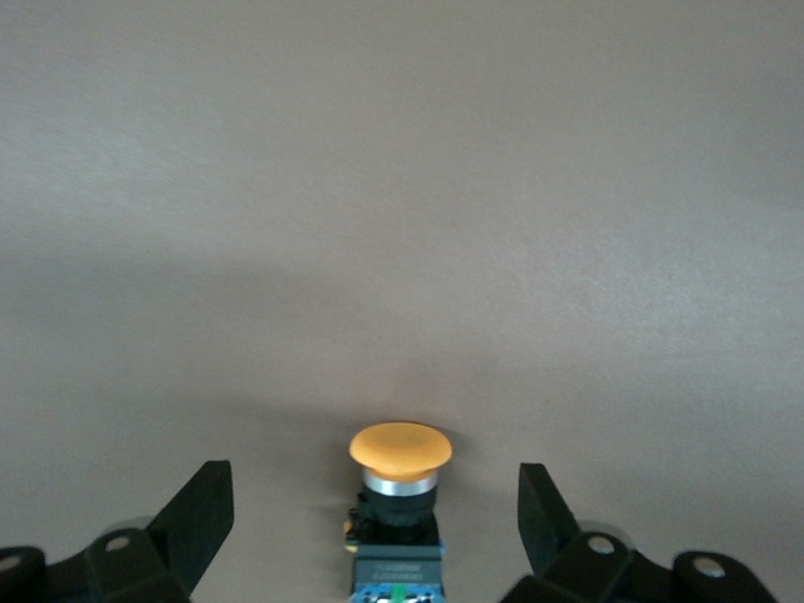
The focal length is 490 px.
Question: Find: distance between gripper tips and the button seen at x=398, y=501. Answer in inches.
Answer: 0.7 inches

